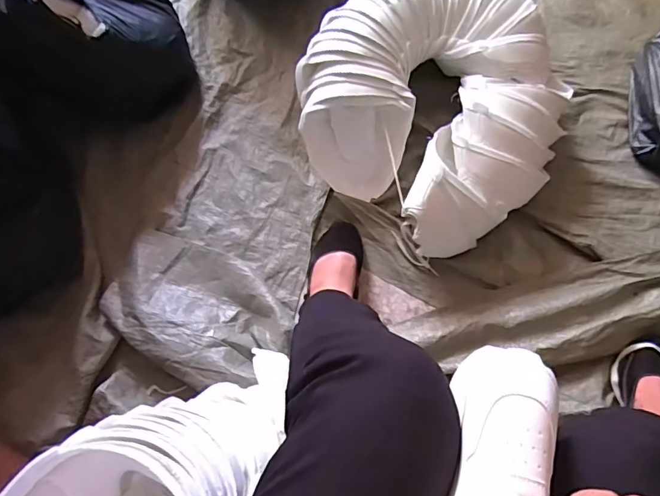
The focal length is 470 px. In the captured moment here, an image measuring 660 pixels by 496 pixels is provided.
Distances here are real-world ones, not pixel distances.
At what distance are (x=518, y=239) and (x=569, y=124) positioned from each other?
0.937ft

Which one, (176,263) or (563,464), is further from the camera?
(176,263)

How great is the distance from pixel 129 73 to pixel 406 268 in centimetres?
64.6

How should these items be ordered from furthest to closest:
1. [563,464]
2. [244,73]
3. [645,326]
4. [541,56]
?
[244,73]
[541,56]
[645,326]
[563,464]

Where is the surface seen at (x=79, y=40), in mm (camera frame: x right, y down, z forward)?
(-435, -361, 841)

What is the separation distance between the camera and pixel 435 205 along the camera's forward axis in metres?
0.754

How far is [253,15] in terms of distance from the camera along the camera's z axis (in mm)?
1071

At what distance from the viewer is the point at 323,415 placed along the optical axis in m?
0.323

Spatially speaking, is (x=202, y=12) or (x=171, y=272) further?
(x=202, y=12)

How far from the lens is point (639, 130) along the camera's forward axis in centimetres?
85.9

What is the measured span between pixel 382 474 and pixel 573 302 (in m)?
0.587

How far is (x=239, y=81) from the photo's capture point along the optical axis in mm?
1035

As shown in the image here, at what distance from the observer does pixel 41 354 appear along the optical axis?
830 mm

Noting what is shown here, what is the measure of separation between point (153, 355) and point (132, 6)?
65.1cm

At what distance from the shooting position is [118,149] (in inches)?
38.08

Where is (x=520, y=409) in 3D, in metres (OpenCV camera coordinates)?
(0.122, 0.103, 0.297)

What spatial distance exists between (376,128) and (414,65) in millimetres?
136

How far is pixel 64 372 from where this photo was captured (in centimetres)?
81.5

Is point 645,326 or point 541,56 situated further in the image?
point 541,56

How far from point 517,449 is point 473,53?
726 millimetres

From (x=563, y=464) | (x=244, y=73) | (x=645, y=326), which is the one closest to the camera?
(x=563, y=464)

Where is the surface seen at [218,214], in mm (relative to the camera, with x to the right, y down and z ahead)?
(-216, -64, 923)

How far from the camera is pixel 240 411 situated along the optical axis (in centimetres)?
58.8
